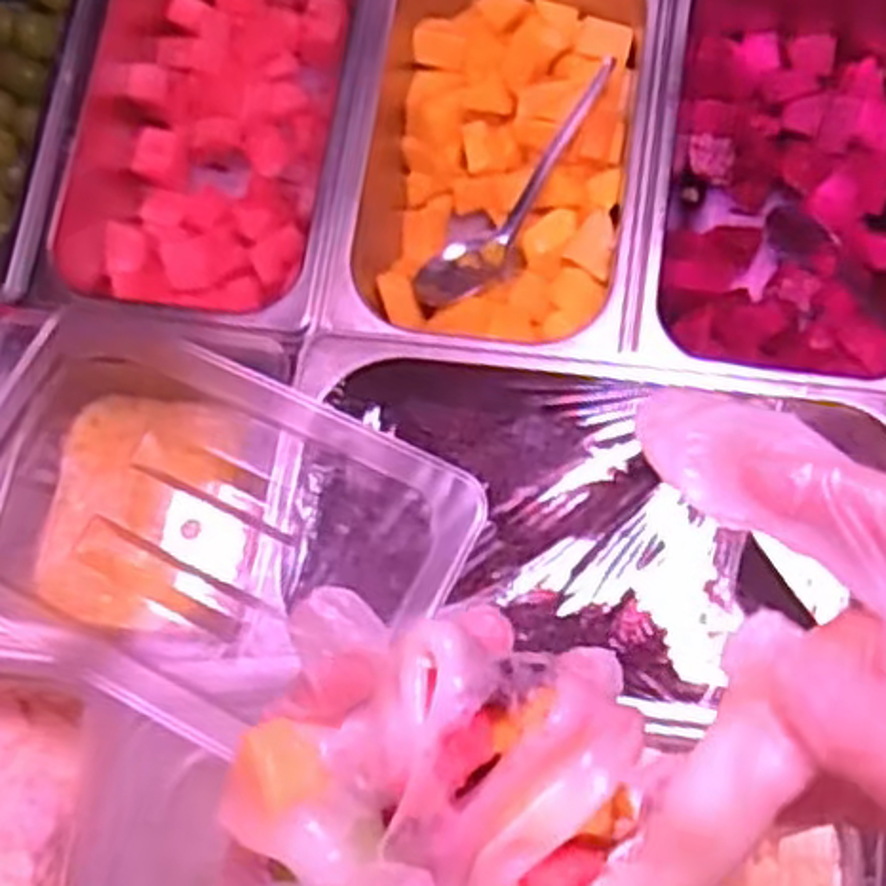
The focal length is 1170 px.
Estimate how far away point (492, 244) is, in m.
0.668
